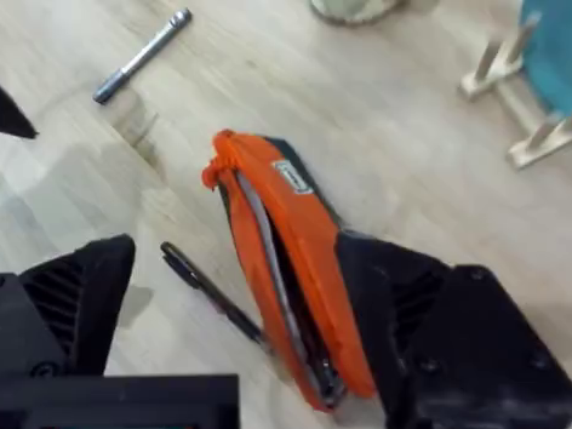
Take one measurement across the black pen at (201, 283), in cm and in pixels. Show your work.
Real span ≈ 13.4 cm
Edge pixels: (161, 244), (262, 344)
Apparent span = sqrt((262 - 161)^2 + (344 - 244)^2) = 142 px
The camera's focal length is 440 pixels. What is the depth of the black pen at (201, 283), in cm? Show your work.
Distance = focal length * real span / apparent span = 440 * 13.4 / 142 = 41.5 cm
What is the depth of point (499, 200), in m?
0.348
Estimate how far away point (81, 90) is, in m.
0.516
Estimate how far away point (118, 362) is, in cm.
43.6
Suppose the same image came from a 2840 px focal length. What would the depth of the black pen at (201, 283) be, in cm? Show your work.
Distance = focal length * real span / apparent span = 2840 * 13.4 / 142 = 268.0 cm
